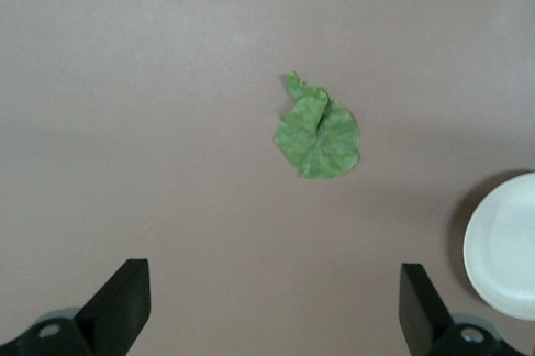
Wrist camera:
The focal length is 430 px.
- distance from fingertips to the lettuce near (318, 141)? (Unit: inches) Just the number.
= 15.9
